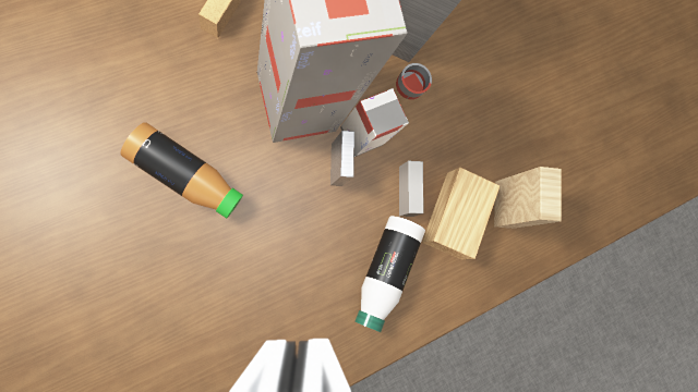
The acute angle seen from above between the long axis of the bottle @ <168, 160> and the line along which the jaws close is 35 deg.
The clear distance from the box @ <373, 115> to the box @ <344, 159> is 0.6 cm.
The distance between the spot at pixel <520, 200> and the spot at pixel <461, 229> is 7.1 cm.
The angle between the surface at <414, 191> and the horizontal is 3 deg.
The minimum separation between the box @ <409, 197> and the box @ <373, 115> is 3.1 cm.
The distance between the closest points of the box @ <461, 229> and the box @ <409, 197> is 2.0 cm.
